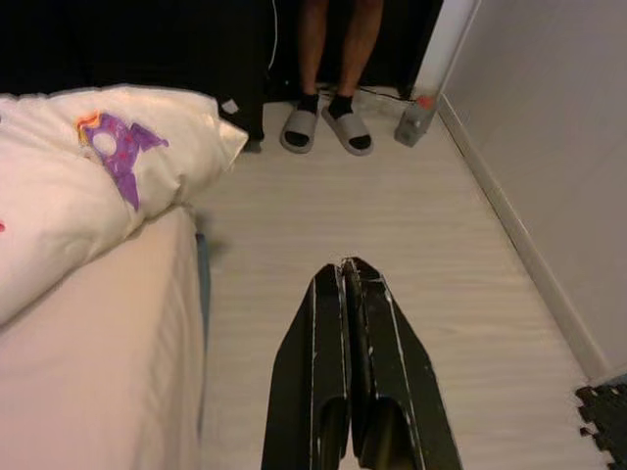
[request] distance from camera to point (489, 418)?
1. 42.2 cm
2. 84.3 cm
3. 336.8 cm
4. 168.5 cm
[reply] 2.
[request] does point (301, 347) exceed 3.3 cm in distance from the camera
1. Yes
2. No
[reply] 1.
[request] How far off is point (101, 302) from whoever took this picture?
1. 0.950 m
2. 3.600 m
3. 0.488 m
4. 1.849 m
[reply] 3.
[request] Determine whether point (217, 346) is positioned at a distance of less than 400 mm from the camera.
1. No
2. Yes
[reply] 1.
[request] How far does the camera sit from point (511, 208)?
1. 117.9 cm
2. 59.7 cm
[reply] 1.
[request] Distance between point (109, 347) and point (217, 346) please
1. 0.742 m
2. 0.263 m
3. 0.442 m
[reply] 3.
